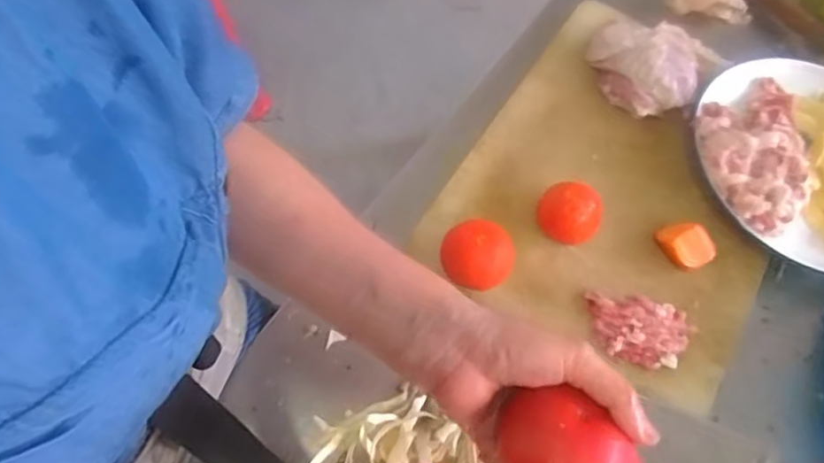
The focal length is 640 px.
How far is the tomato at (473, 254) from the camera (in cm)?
57.2
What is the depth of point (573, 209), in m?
0.575
